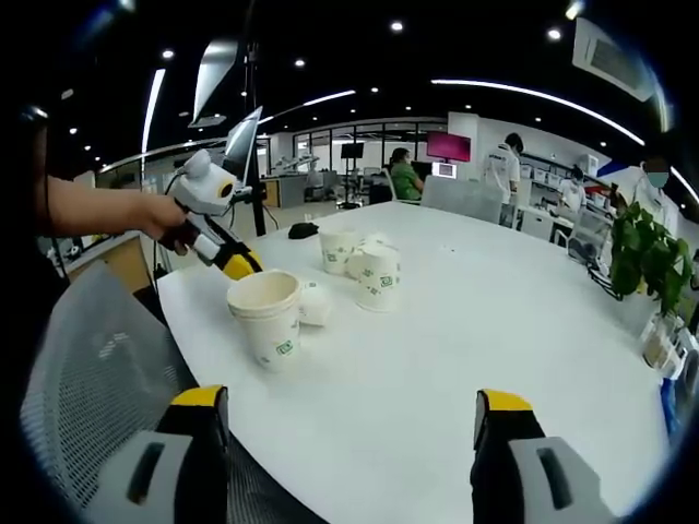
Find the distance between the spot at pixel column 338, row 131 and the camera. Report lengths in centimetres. ~415.9 cm
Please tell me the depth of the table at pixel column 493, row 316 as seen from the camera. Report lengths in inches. ~11.1 in
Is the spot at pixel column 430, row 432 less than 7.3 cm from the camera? no
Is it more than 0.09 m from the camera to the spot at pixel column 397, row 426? yes
